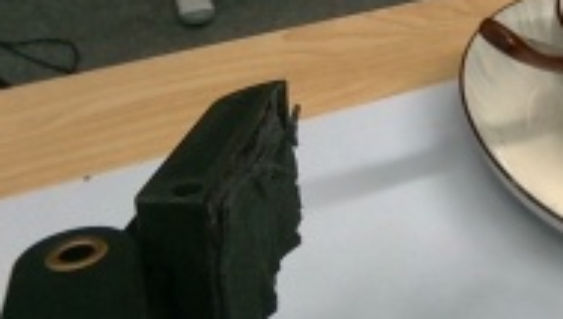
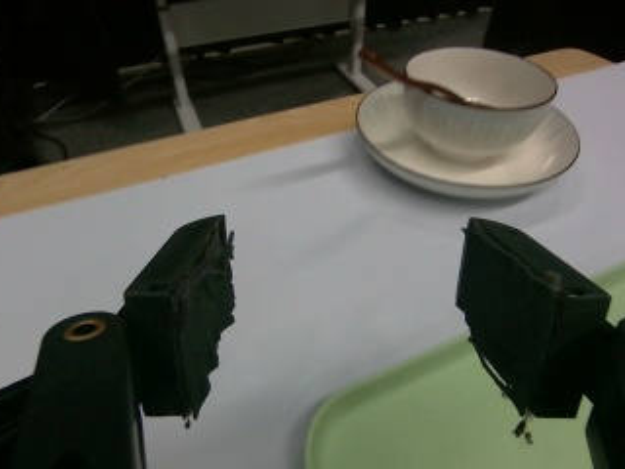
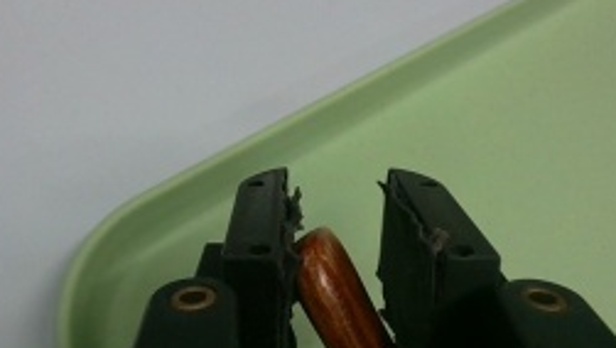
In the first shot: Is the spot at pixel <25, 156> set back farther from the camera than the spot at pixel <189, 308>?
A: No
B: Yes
B: Yes

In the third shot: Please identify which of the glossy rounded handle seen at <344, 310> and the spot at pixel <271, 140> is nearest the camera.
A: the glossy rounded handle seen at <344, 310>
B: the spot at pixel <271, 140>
A: the glossy rounded handle seen at <344, 310>

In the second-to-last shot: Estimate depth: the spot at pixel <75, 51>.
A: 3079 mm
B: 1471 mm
B: 1471 mm

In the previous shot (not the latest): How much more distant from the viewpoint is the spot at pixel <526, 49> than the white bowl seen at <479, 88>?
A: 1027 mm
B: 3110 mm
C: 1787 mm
A: 1027 mm

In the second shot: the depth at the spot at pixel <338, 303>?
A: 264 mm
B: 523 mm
A: 264 mm

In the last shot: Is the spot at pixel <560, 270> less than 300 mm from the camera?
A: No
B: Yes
B: Yes

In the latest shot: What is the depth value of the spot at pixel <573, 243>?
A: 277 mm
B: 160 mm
B: 160 mm

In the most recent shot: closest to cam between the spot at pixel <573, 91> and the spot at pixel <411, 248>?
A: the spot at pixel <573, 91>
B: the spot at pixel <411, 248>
B: the spot at pixel <411, 248>

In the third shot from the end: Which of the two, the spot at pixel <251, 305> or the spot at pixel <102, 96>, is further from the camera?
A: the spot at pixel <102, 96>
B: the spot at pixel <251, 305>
A: the spot at pixel <102, 96>

